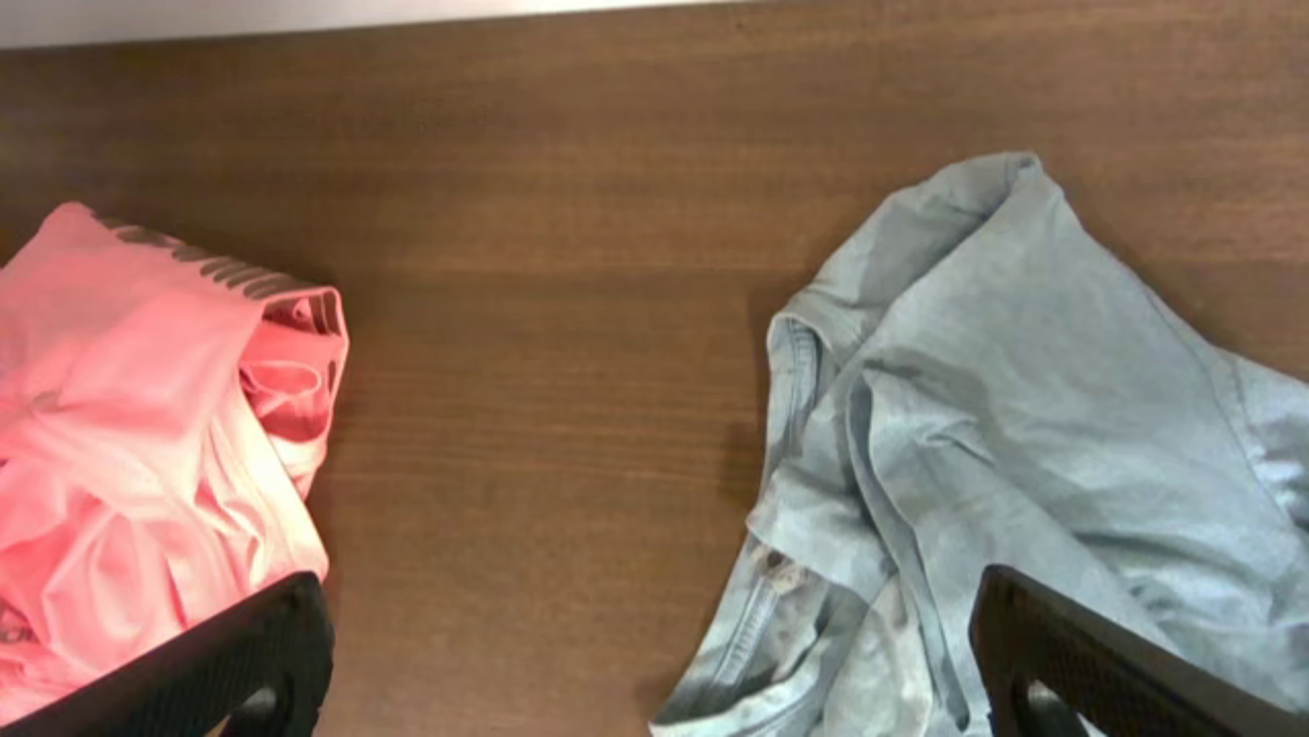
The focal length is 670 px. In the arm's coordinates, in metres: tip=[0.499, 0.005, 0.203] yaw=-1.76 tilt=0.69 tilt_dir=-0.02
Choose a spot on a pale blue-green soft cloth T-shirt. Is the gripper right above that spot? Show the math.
Pale blue-green soft cloth T-shirt: at (1015, 426)
Where the gripper would land: (715, 550)
Error right in the image ≈ 0.127 m
Error up in the image ≈ 0.053 m
Image right, in the arm's axes = (cos(yaw), sin(yaw)) = (cos(-1.76), sin(-1.76)) = (-0.188, -0.982)
Image up, in the arm's axes = (-sin(yaw), cos(yaw)) = (0.982, -0.188)
Move = error right × image right + error up × image up = 0.127 × (-0.188, -0.982) + 0.053 × (0.982, -0.188) = (0.028, -0.135) m
Goal = tip + move = (0.499, 0.005) + (0.028, -0.135) = (0.527, -0.130) m
Length of the move = √(0.028² + (-0.135)²) = 0.138 m
Lined up (within 0.02 m)? 0.138 ≥ 0.02, so no
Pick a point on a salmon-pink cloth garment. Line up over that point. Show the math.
Salmon-pink cloth garment: at (174, 347)
Where the gripper would land: (715, 550)
Error right in the image ≈ -0.229 m
Error up in the image ≈ 0.083 m
Image right, in the arm's axes = (cos(yaw), sin(yaw)) = (cos(-1.76), sin(-1.76)) = (-0.188, -0.982)
Image up, in the arm's axes = (-sin(yaw), cos(yaw)) = (0.982, -0.188)
Move = error right × image right + error up × image up = -0.229 × (-0.188, -0.982) + 0.083 × (0.982, -0.188) = (0.125, 0.209) m
Goal = tip + move = (0.499, 0.005) + (0.125, 0.209) = (0.624, 0.214) m
Length of the move = √(0.125² + 0.209²) = 0.244 m
Lined up already (within 0.02 m)? 0.244 ≥ 0.02, so no
